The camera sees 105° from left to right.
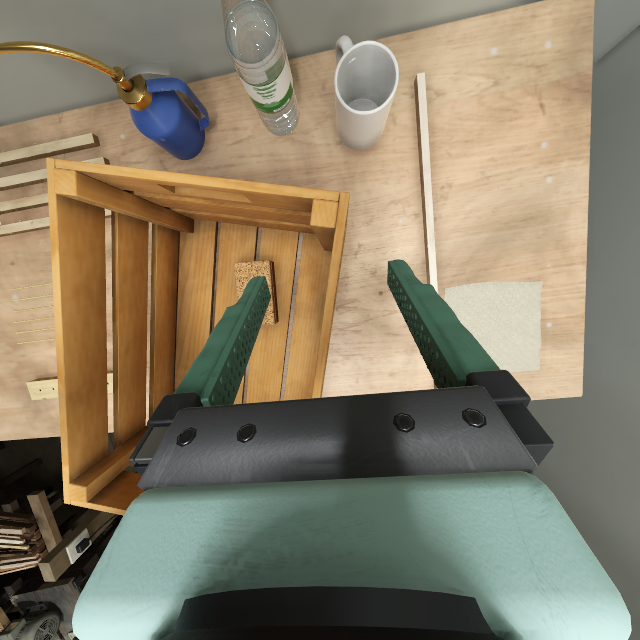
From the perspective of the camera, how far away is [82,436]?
1.016ft

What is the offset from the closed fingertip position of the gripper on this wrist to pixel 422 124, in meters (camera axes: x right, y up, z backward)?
(0.153, 0.273, -0.209)

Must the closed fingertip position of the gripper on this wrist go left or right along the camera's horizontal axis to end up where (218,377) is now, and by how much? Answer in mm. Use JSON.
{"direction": "left", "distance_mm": 42}

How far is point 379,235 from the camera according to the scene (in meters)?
0.421

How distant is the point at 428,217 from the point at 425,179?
58 mm

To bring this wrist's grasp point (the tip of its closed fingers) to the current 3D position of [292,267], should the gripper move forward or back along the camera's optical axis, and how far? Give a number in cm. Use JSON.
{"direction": "forward", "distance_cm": 26.5}

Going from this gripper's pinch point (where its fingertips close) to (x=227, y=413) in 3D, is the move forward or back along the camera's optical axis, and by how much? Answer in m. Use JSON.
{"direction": "back", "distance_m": 0.102}

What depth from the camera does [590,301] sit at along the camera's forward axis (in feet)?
1.820

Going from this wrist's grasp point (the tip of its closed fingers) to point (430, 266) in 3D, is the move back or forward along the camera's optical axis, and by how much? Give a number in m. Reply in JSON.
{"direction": "forward", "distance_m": 0.241}

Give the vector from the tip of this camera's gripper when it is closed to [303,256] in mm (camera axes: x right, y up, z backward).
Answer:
(-33, 83, -260)

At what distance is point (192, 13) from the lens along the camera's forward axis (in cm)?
31.4

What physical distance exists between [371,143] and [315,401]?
1.473 feet

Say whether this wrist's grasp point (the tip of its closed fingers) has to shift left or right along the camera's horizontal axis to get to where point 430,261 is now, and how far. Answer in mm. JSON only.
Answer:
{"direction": "right", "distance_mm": 179}

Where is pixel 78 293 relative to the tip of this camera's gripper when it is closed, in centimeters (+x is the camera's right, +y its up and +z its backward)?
(-28.1, 0.3, -11.4)

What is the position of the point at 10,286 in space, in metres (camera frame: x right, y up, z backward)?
(-0.628, 0.068, -0.496)

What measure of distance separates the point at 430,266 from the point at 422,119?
22.2 centimetres

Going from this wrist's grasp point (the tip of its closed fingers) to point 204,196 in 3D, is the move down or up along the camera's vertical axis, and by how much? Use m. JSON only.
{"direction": "up", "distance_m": 0.110}

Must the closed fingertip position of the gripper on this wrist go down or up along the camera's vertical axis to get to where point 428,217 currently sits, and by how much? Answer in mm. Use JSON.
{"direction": "up", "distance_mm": 139}

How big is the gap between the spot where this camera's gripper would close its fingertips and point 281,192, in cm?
11.6

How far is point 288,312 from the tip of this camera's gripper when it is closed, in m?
0.285
